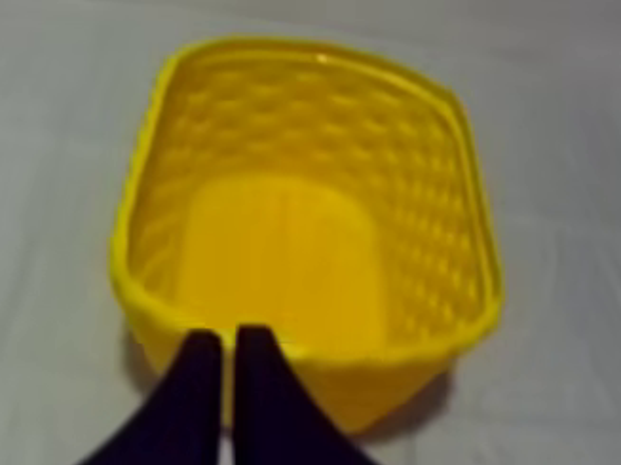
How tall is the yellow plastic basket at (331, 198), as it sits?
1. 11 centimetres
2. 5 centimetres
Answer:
1. 11 centimetres
